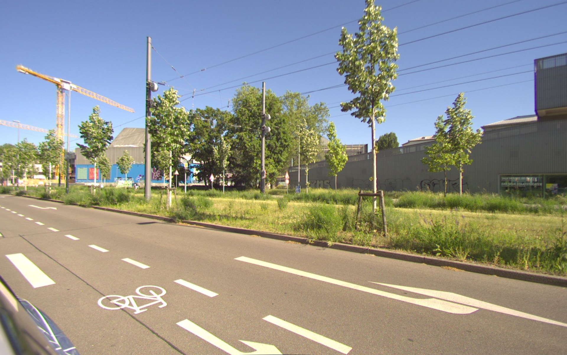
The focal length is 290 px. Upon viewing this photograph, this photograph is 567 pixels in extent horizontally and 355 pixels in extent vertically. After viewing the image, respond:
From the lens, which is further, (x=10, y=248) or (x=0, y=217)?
(x=0, y=217)

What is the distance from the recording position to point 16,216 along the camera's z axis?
13.0 metres

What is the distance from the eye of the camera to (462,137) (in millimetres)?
15413

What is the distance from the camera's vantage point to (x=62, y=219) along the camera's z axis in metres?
11.7

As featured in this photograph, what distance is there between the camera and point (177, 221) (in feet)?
33.5

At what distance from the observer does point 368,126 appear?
25.2ft

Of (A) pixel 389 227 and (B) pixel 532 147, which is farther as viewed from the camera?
(B) pixel 532 147

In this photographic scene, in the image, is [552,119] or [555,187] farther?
[552,119]

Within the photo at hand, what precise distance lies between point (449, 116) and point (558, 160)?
1992 cm

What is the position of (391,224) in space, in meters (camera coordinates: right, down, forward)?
(2.75, 1.15, 7.20)

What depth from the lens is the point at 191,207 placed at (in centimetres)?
1187

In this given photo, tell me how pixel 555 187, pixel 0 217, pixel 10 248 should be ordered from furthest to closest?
pixel 555 187 > pixel 0 217 > pixel 10 248

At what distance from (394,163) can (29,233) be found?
121 feet

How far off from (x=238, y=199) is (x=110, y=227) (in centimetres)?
1386

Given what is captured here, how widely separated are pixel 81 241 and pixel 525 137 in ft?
120

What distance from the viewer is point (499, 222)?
29.9ft

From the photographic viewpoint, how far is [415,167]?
36.0m

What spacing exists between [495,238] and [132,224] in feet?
35.1

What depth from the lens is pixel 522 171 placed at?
28928 mm

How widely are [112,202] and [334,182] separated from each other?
3315 centimetres

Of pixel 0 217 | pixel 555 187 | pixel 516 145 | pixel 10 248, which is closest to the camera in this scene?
pixel 10 248

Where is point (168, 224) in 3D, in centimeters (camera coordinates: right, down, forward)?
(-382, 162, 1016)

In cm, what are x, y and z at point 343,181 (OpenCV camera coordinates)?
(944, 71, 4299)
